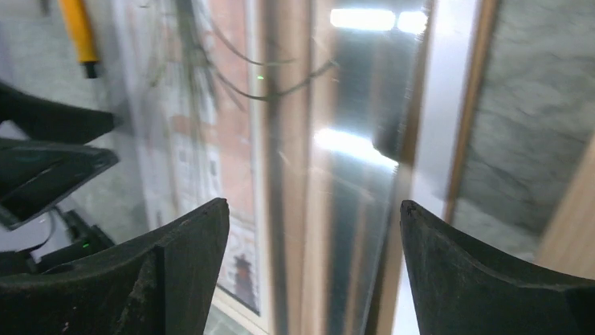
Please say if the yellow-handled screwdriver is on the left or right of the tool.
My answer: left.
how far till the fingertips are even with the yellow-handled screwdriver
Approx. 25.1cm.
